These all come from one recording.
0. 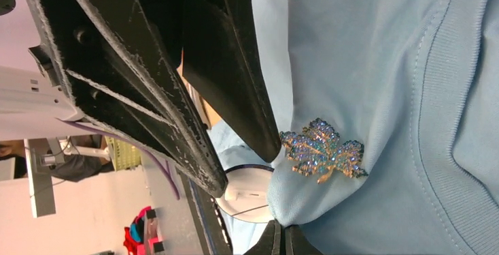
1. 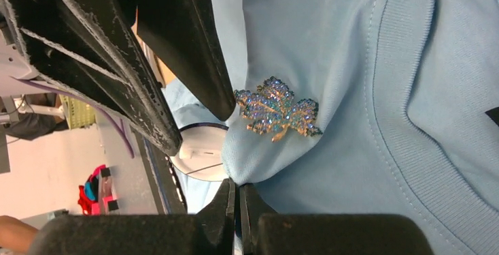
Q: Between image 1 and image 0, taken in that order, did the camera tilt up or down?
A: up
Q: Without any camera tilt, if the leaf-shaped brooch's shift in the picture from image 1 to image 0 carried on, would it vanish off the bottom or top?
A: bottom
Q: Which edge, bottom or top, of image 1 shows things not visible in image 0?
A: bottom
